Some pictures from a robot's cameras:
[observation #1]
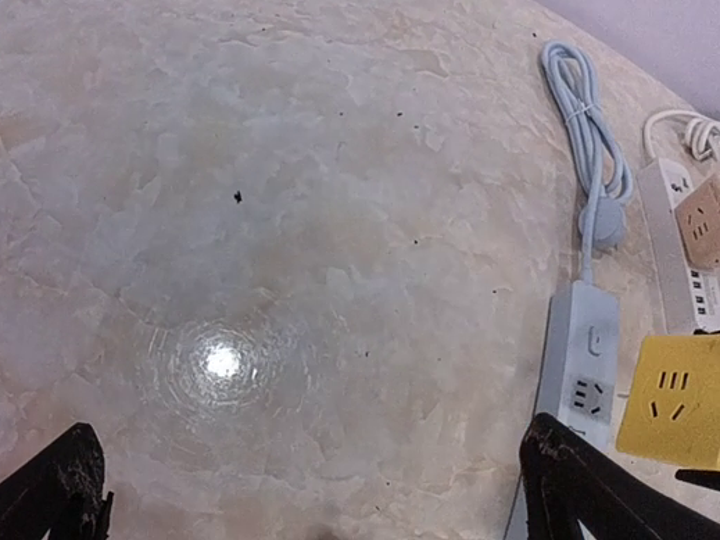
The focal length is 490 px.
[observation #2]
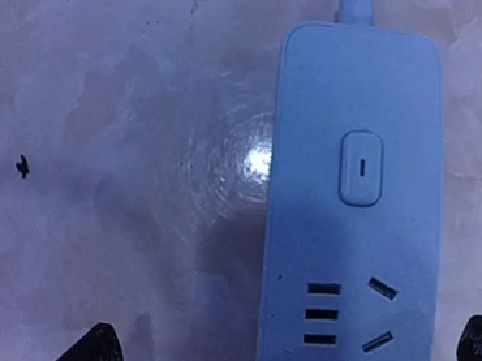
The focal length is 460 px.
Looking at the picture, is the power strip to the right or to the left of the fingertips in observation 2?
Right
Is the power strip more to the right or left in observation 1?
Right
